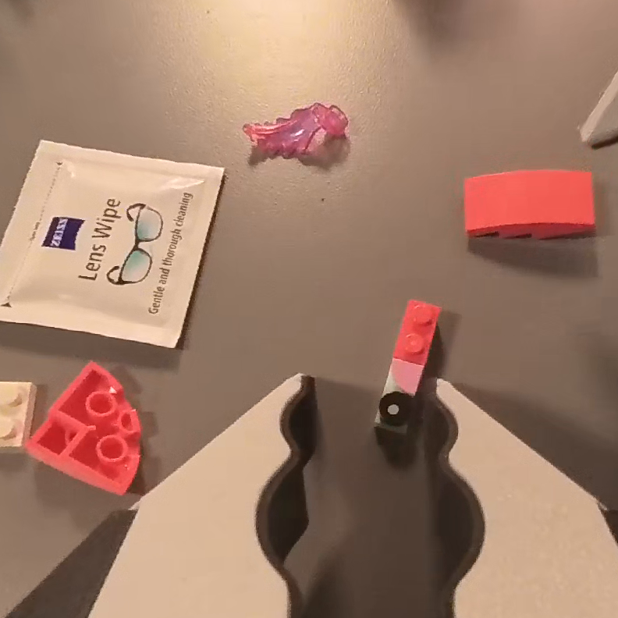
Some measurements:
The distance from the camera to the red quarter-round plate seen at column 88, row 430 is one hundred forty-six millimetres.
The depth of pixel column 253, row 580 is seventy-eight millimetres.
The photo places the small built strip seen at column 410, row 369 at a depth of one hundred forty-eight millimetres.
